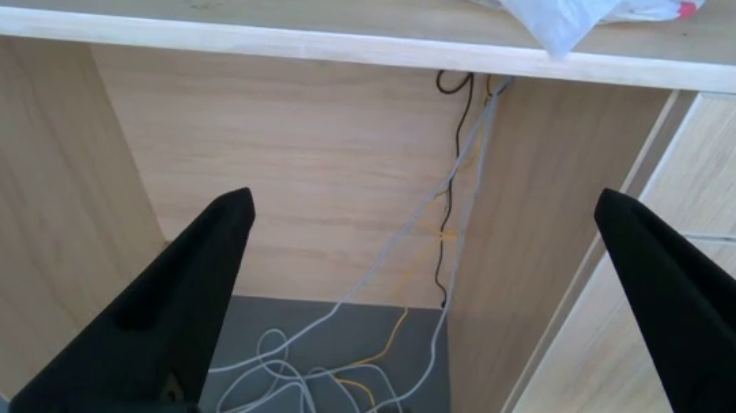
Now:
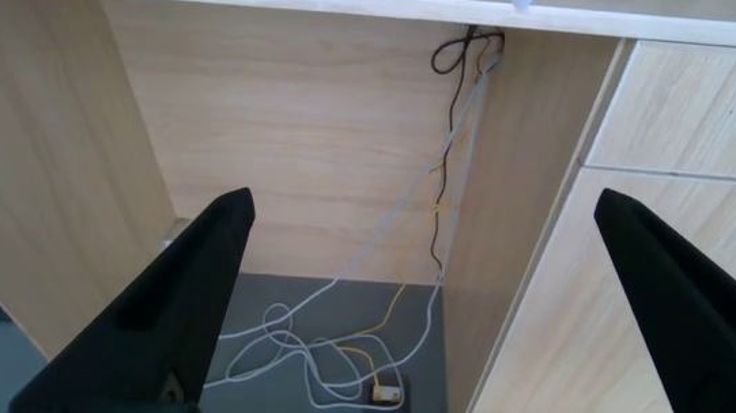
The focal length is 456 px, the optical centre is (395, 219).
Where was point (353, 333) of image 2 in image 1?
[352, 362]
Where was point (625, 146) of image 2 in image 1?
[672, 208]
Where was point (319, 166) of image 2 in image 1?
[315, 189]
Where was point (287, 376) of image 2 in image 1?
[282, 411]
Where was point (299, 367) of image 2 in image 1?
[295, 401]
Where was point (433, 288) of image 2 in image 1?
[439, 316]
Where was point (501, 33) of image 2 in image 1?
hidden
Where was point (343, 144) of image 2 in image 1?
[341, 167]
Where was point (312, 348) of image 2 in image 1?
[308, 379]
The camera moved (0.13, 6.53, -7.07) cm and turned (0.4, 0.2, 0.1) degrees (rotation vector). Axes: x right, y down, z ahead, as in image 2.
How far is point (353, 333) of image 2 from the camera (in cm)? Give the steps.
In image 1: (352, 362)
Lens distortion: small
Corrected for the turn = (352, 362) rotated by (-0.4, -0.2, -0.1) degrees = (351, 366)
Disparity in y = 366 - 333 = 33 px
Pixels from centre = 366 - 219 = 147 px
Depth = (focal length * move down - pixels from centre * move ahead) / disparity = (456 * 6.53 - 147 * (-7.07)) / 33 = (2977.68 - (-1039.29)) / 33 = 4016.97 / 33 = 121.7 cm
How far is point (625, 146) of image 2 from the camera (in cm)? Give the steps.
In image 1: (672, 208)
Lens distortion: small
Corrected for the turn = (672, 208) rotated by (-0.4, -0.2, -0.1) degrees = (670, 211)
Disparity in y = 211 - 146 = 65 px
Pixels from centre = 211 - 219 = -8 px
Depth = (focal length * move down - pixels from centre * move ahead) / disparity = (456 * 6.53 - (-8) * (-7.07)) / 65 = (2977.68 - 56.56) / 65 = 2921.12 / 65 = 44.9 cm
